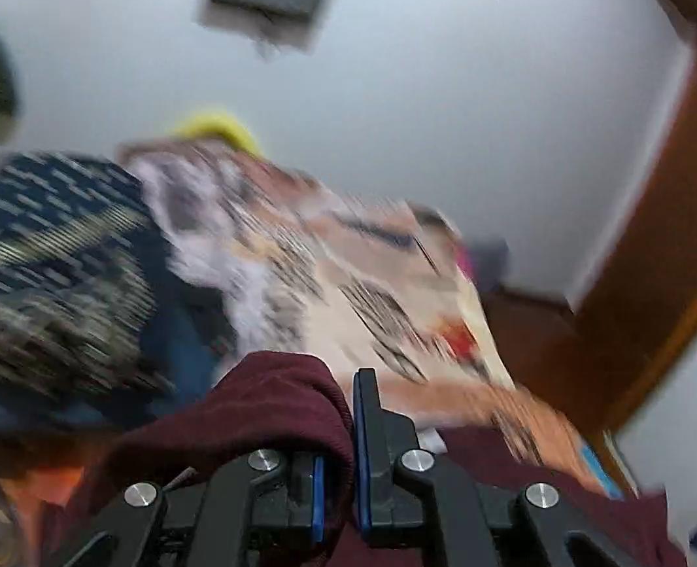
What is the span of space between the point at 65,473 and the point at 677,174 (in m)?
2.41

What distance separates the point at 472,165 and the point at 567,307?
1.18 m

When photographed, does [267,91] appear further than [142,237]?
Yes

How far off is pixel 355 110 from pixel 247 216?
0.92m

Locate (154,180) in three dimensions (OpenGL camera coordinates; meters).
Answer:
(-0.308, 0.165, -0.572)

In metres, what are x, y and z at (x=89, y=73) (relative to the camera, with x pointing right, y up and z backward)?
(-0.921, 0.750, -1.069)

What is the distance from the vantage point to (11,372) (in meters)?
0.21

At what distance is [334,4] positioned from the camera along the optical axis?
114.0cm

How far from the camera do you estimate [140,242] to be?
1.093 feet

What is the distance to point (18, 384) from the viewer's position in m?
0.23

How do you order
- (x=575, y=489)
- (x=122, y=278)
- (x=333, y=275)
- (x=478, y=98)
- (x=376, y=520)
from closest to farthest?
1. (x=376, y=520)
2. (x=122, y=278)
3. (x=575, y=489)
4. (x=333, y=275)
5. (x=478, y=98)

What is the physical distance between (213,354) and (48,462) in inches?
8.26

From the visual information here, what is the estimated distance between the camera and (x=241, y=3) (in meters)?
1.03

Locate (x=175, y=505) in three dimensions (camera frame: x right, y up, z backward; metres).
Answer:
(-0.035, -0.046, -0.068)

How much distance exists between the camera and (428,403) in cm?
41.1

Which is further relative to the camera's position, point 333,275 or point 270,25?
point 270,25

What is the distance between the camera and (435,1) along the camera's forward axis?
1.18 m

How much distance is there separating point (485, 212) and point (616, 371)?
1.10 meters

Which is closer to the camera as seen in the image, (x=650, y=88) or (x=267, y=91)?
(x=267, y=91)

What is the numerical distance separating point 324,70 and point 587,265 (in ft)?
5.92

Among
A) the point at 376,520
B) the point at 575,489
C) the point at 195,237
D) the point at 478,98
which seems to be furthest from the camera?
the point at 478,98

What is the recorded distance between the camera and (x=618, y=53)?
1364 mm

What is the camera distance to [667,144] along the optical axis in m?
1.54
